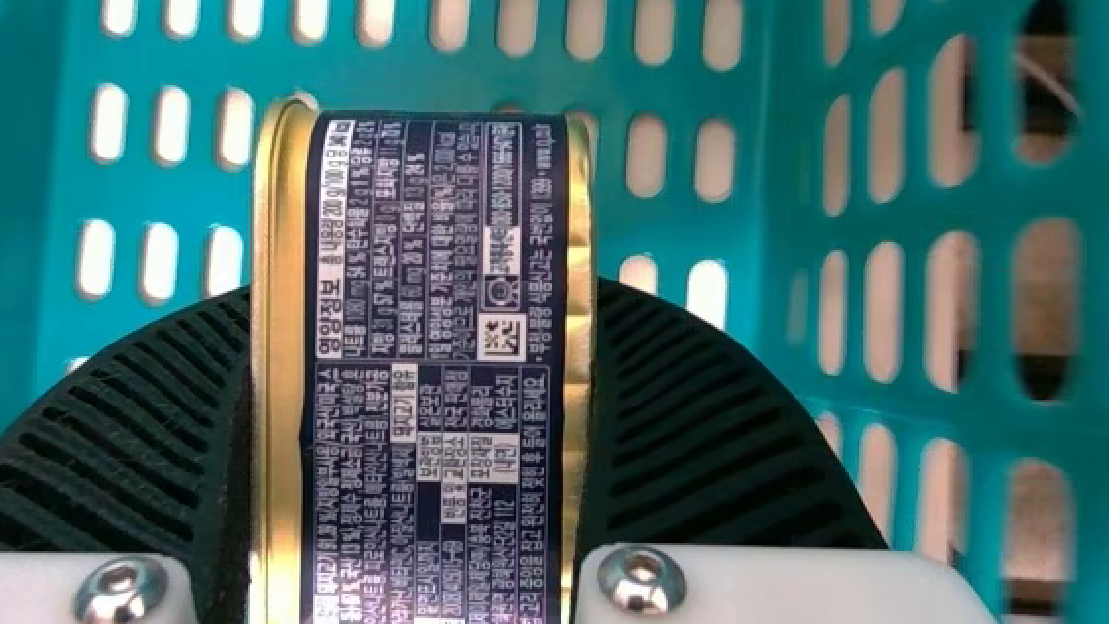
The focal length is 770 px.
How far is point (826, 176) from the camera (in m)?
0.174
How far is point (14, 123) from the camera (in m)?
0.194
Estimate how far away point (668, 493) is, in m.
0.086
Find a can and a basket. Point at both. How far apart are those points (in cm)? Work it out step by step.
Can: at (424, 280), depth ≈ 10.5 cm
Basket: at (808, 32), depth ≈ 18.7 cm
Gap across the image ≈ 10.8 cm
Depth gap = 18.7 − 10.5 = 8.2 cm
Straight-line distance = √(gap across the image² + depth gap²) = √(10.8² + 8.2²) = 13.6 cm
